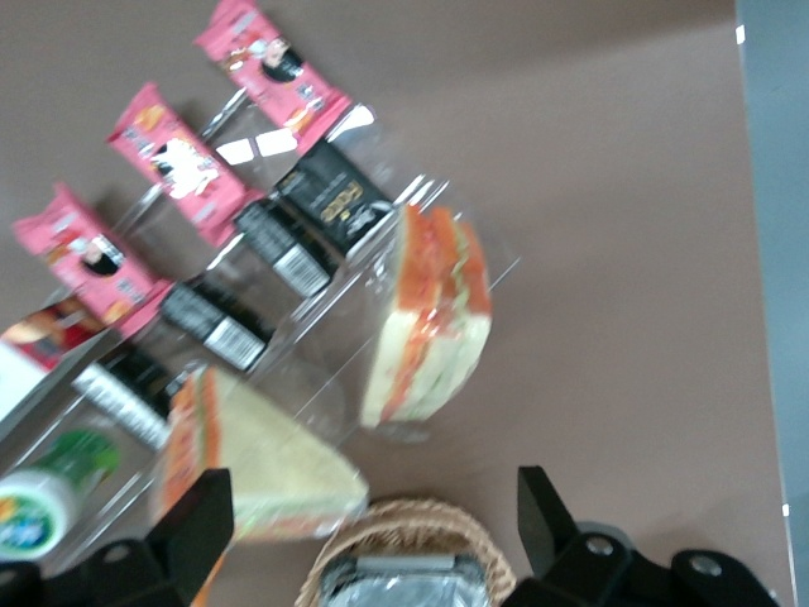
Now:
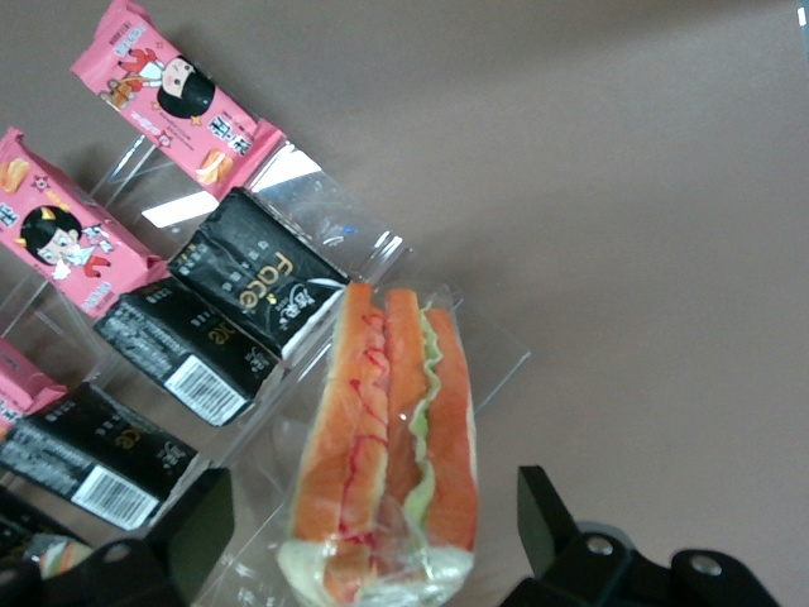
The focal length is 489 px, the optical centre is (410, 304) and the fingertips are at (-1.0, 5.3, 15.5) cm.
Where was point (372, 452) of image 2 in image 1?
[433, 283]
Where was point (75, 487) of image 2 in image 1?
[208, 333]
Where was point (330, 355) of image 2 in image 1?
[394, 246]
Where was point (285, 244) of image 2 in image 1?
[355, 177]
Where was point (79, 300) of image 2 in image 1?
[191, 214]
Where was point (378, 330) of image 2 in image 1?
[428, 228]
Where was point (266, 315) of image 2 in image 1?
[338, 227]
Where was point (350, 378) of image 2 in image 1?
[416, 249]
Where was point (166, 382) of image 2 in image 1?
[274, 265]
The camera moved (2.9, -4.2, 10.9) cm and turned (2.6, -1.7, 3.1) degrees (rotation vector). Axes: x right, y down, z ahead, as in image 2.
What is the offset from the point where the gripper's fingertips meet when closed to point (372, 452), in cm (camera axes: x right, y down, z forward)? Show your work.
Same point in image 1: (433, 283)
Lens distortion: small
Corrected for the turn = (433, 283) rotated by (-2.6, 1.7, -3.1) degrees = (447, 304)
Parallax in y = 304 - 452 = -148 px
Pixels from centre = 304 - 304 = 0 px
Depth = (focal length · move down - pixels from centre · move ahead) / parallax = (489 · (-4.2) - 0 · 10.9) / (-148) = (-2053.8 - 0) / (-148) = -2053.8 / (-148) = 13.9 cm
Right of the camera = (x - centre x) · depth / focal length = (372 - 410) · 13.9 / 489 = -1.1 cm
Down from the camera = (y - centre y) · depth / focal length = (452 - 304) · 13.9 / 489 = 4.2 cm
From the fingertips = (right, down, depth) - fingertips = (-1.1, 4.2, 13.9) - (-1.0, 5.3, 15.5) = (-0.1, -1.1, -1.6) cm
Would the fingertips close on that exact spot? maybe
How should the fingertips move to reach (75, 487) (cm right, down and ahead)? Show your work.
Same point in image 1: (208, 333)
Lens distortion: small
Corrected for the turn = (208, 333) rotated by (-2.6, 1.7, -3.1) degrees = (226, 365)
Parallax in x = 226 - 75 = 151 px
Pixels from centre = 226 - 410 = -184 px
Depth = (focal length · move right - pixels from centre · move ahead) / parallax = (489 · 2.9 - (-184) · 10.9) / 151 = (1418.1 - (-2005.6)) / 151 = 3423.7 / 151 = 22.7 cm
Right of the camera ≈ -15.8 cm
Down from the camera ≈ 8.6 cm
From the fingertips = (right, down, depth) - fingertips = (-15.8, 8.6, 22.7) - (-1.0, 5.3, 15.5) = (-14.8, 3.3, 7.2) cm
Would the fingertips close on that exact spot? no
